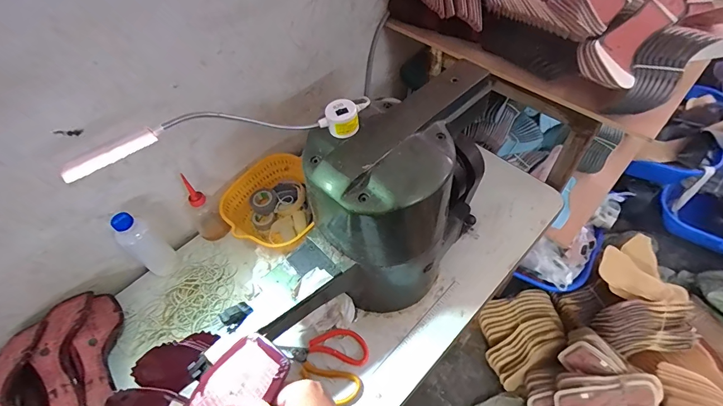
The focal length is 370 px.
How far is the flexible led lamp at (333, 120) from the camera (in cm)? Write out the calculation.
Edges: (68, 162), (357, 116)
True size ≈ 33.5 cm
Apparent size = √((357 − 68)² + (162 − 116)²) = 293 px
Distance from the camera = focal length × true size / apparent size = 370 × 33.5 / 293 = 42.3 cm
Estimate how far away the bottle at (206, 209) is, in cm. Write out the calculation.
Edges: (180, 173), (219, 239)
True size ≈ 15.7 cm
Apparent size = √((219 − 180)² + (239 − 173)²) = 77 px
Distance from the camera = focal length × true size / apparent size = 370 × 15.7 / 77 = 75.4 cm
